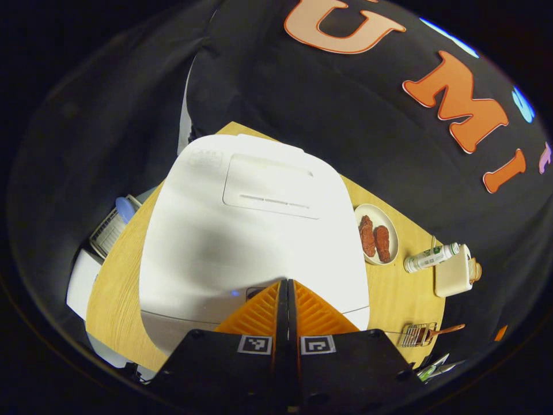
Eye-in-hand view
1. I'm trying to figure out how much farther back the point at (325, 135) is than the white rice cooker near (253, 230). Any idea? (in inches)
14.5 inches.
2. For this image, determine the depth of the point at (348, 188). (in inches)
22.8 inches.
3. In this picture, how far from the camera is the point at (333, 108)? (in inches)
18.6 inches.
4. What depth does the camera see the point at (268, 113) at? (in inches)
23.3 inches.
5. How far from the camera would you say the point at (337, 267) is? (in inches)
7.7 inches.
